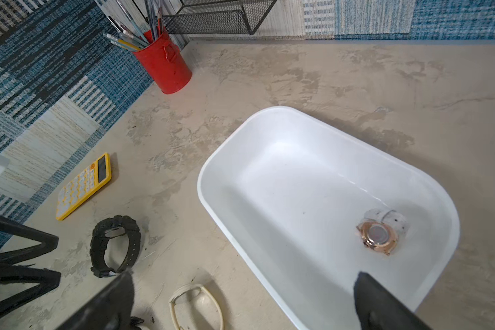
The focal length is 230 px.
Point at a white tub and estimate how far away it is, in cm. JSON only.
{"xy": [291, 181], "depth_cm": 31.8}
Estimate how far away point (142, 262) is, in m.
0.340
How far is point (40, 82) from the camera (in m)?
0.535
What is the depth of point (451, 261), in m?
0.213
